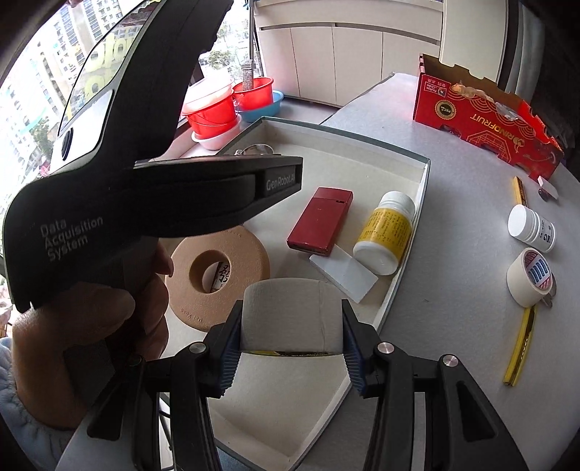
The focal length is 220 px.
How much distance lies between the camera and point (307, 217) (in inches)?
7.00

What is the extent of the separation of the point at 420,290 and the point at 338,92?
1.365 m

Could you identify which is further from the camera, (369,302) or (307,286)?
(369,302)

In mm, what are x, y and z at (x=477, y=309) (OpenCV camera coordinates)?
(158, 53, 138)

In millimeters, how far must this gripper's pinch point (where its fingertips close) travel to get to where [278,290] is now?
47

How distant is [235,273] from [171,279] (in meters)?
0.054

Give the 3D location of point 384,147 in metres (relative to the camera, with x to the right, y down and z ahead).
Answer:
(0.093, -0.102, 0.197)

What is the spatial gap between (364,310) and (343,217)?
7.3 cm

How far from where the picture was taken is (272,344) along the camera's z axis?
3.09 inches

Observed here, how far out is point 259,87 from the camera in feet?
3.562

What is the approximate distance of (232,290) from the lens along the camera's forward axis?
0.463 ft

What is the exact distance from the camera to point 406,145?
0.244 metres

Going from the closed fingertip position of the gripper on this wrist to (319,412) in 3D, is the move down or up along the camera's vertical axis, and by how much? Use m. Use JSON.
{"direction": "down", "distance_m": 0.075}

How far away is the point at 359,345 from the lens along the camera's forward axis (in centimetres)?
7.7

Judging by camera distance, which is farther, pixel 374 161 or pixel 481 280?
pixel 374 161

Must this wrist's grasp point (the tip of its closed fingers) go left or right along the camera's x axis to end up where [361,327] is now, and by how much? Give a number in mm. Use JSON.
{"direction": "right", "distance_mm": 28}

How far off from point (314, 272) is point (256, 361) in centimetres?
7.9

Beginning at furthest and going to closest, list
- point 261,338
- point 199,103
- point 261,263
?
point 199,103 > point 261,263 > point 261,338

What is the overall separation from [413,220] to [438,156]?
6.39 inches

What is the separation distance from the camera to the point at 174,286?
14.7cm

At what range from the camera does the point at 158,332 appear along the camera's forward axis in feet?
0.281

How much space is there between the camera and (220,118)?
1.043 meters

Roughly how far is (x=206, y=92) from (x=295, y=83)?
0.655 meters

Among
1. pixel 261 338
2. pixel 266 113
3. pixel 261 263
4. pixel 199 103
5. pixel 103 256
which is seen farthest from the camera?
pixel 266 113

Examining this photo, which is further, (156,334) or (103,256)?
(156,334)

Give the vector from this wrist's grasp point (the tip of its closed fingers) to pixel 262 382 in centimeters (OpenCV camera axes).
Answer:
(-2.2, 5.8, 0.6)

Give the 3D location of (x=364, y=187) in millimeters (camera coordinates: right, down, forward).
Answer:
(71, -60, 209)
